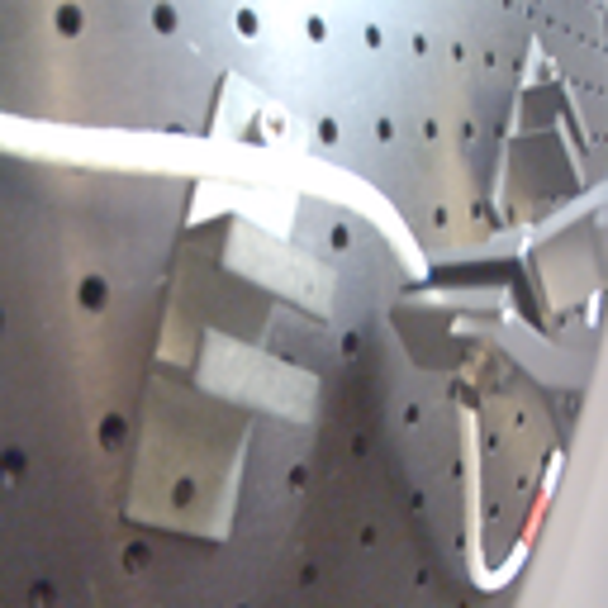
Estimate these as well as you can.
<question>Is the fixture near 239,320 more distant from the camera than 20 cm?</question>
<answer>no</answer>
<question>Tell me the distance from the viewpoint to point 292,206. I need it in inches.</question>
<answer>5.3 in</answer>
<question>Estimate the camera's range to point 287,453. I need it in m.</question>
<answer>0.139 m</answer>
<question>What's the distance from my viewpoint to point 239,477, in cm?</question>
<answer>12.6 cm</answer>
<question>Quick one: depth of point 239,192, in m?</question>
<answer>0.125 m</answer>
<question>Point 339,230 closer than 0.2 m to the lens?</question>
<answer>yes</answer>
